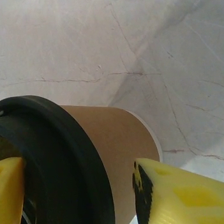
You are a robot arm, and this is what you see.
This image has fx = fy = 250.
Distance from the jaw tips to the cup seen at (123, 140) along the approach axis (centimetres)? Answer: 3.1
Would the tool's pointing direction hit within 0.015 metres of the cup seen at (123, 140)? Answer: No
